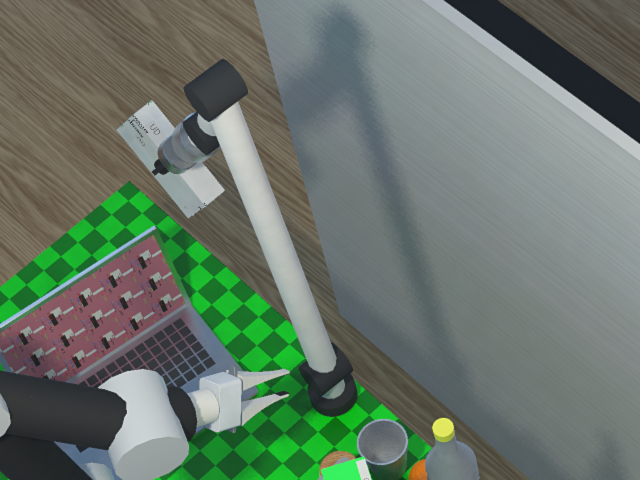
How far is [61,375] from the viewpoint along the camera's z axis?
11.323 ft

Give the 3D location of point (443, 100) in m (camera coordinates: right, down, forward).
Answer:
(0.193, -0.218, 3.291)

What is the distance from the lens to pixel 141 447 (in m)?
2.88

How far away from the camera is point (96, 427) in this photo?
9.464 feet

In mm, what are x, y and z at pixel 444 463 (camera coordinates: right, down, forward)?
(180, 324, 3053)

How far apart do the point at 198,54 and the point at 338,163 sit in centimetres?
119.6

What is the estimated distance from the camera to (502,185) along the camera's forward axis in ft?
10.95

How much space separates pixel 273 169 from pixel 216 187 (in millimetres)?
1537

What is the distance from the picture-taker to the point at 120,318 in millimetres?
3450

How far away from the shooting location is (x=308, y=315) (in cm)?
317.8

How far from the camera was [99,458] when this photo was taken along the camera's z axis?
3.39 m

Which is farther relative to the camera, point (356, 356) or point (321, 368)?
point (356, 356)

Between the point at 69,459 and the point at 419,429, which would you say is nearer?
the point at 69,459

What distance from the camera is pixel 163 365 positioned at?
3462 millimetres

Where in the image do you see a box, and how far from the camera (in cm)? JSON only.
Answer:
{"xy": [146, 146], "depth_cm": 326.0}

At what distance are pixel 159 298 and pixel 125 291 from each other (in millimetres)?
74

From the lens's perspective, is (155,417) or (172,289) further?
(172,289)

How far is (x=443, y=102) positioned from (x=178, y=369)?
24.54 inches
